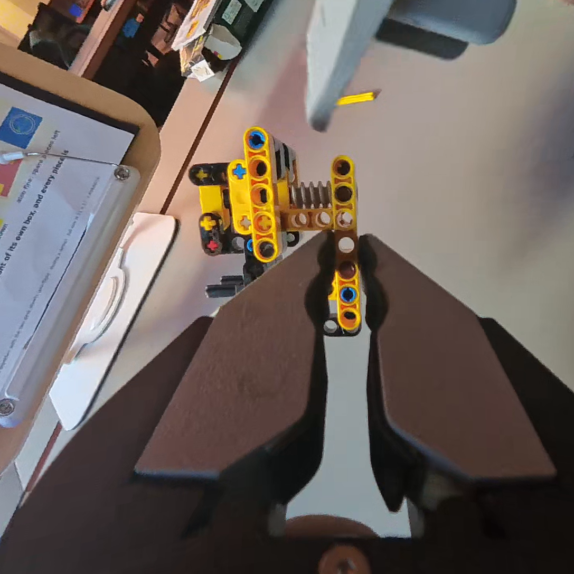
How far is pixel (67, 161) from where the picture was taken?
~0.379 m.
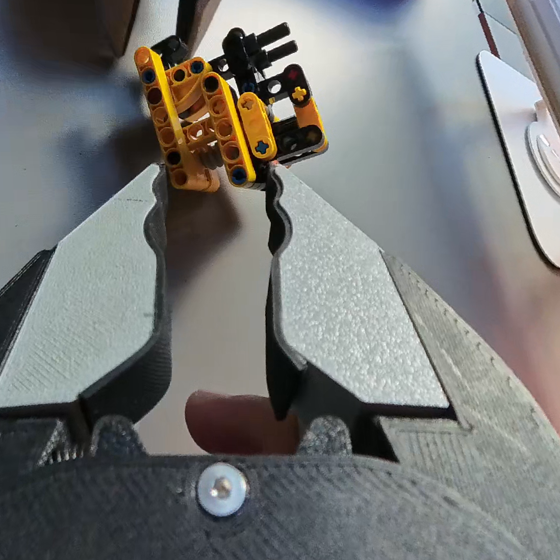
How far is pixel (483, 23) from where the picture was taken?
~0.454 m.
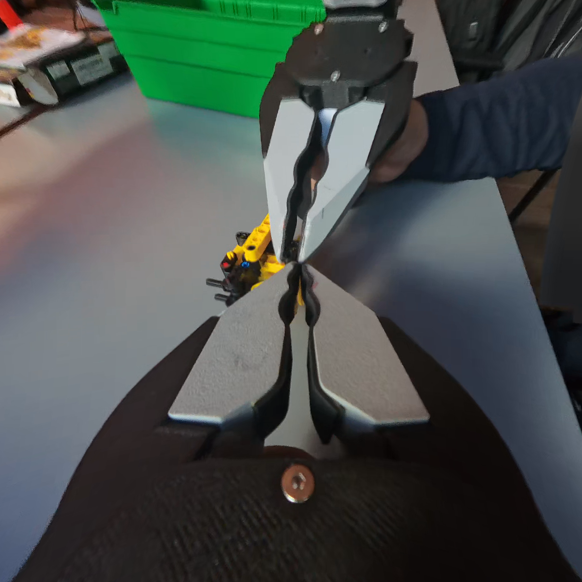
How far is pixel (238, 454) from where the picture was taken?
~0.058 m.
